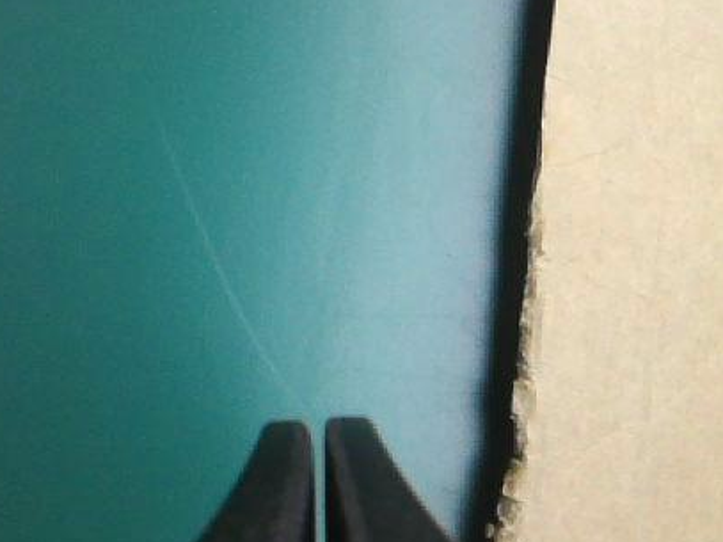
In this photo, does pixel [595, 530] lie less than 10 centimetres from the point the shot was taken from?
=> No.
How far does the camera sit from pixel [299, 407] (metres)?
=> 0.270
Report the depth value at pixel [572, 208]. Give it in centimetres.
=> 27.6
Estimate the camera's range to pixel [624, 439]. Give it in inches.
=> 10.5
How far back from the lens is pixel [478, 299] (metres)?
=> 0.279
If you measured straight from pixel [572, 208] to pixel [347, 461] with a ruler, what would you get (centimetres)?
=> 19.1
